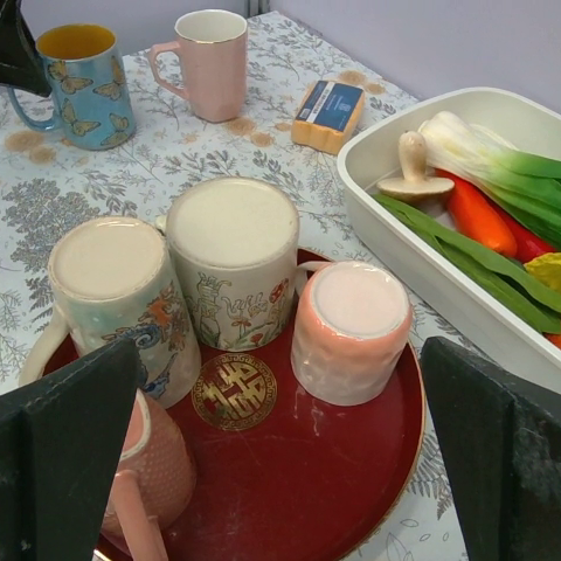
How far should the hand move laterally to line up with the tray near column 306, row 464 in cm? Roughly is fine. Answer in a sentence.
Seen from the wrist camera, the tray near column 306, row 464 is offset from the fingertips by 2 cm right.
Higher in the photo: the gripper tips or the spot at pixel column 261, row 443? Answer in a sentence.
The gripper tips are higher in the photo.
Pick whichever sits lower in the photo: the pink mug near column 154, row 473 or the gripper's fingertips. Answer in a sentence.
The pink mug near column 154, row 473 is lower in the photo.
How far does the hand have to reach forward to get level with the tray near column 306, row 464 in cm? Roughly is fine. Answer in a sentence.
Ignoring sideways offset, the tray near column 306, row 464 is ahead of the fingertips along the gripper's axis by 6 cm.
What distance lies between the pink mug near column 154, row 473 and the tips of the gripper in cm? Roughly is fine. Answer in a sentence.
The straight-line distance between the gripper tips and the pink mug near column 154, row 473 is 19 cm.
